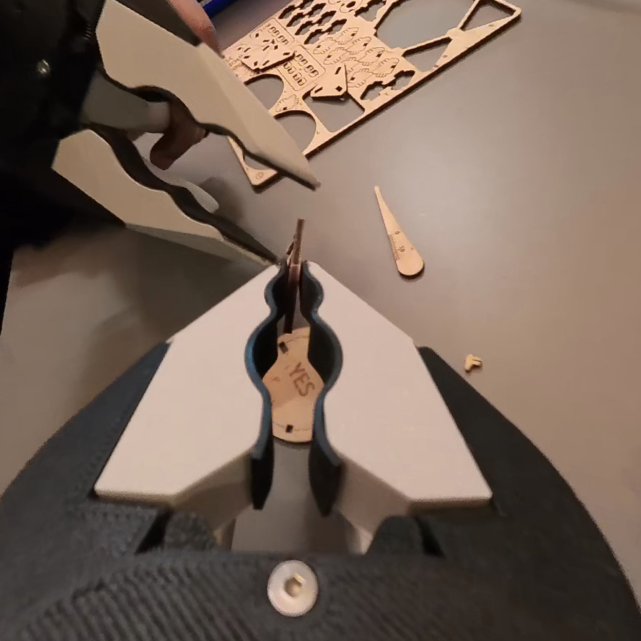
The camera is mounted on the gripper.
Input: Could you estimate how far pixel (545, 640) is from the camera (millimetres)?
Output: 49 millimetres.
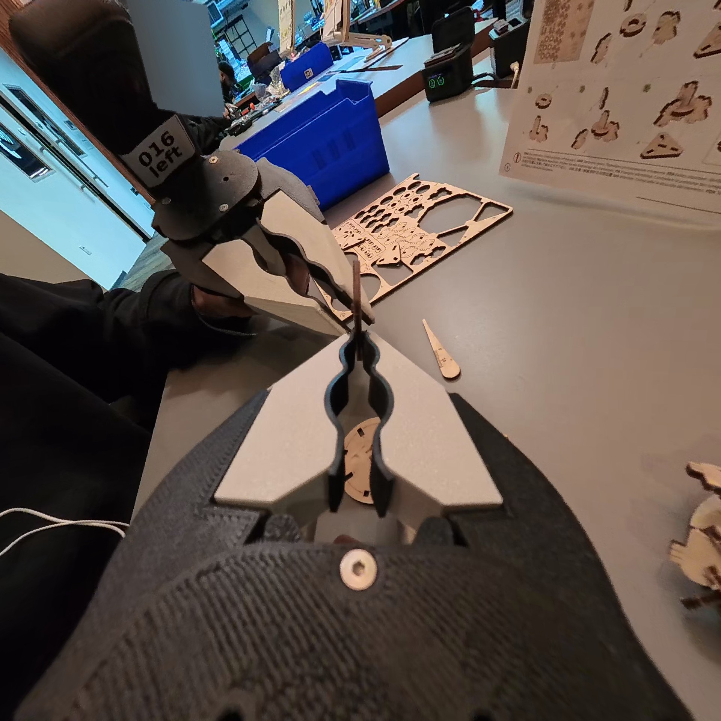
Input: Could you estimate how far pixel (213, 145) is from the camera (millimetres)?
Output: 1510 millimetres.
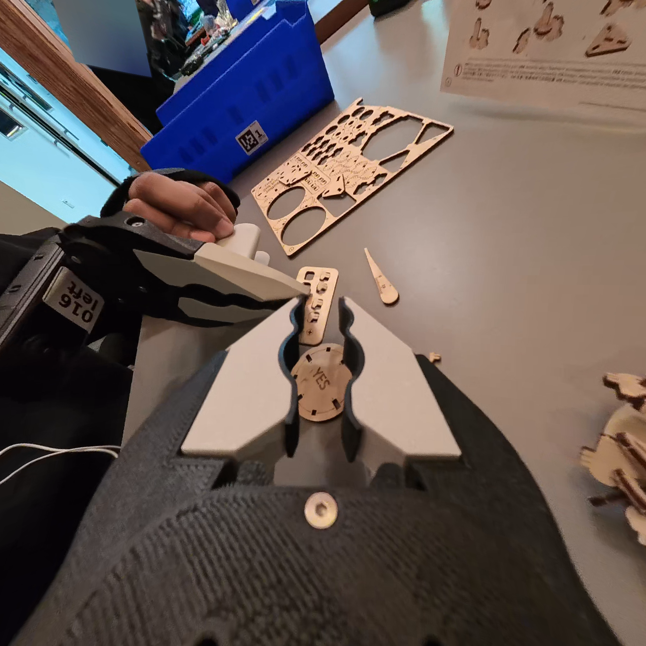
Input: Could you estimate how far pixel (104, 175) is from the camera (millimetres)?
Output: 4223 millimetres.
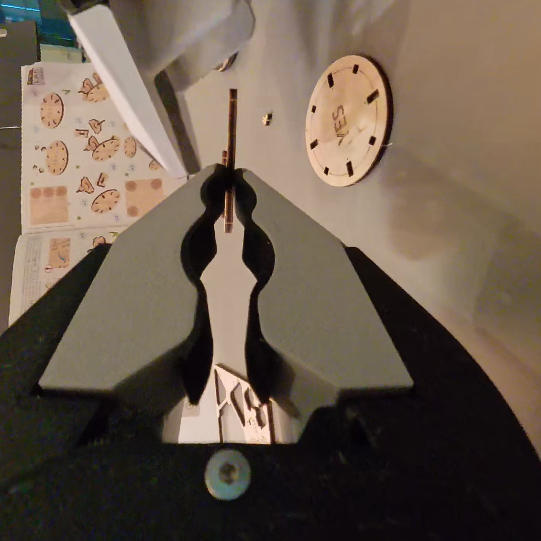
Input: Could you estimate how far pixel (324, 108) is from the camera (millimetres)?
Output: 165 millimetres.
